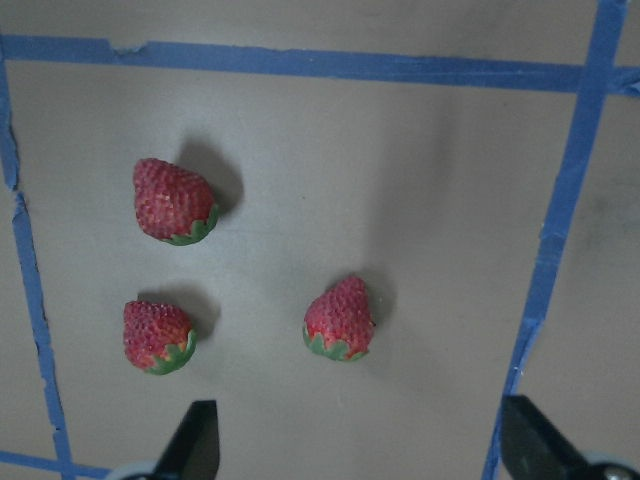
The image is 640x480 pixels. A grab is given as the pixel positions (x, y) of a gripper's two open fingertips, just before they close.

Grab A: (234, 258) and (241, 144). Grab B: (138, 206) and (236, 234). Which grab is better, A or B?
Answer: B

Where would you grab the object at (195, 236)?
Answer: [[143, 129], [229, 250]]

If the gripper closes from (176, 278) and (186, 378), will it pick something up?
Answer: Yes

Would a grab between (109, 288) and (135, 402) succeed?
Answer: No

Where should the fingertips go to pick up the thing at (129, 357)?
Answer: [[156, 265], [180, 385]]

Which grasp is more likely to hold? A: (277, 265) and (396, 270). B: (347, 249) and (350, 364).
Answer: B

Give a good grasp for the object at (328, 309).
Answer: [[286, 297], [399, 319]]

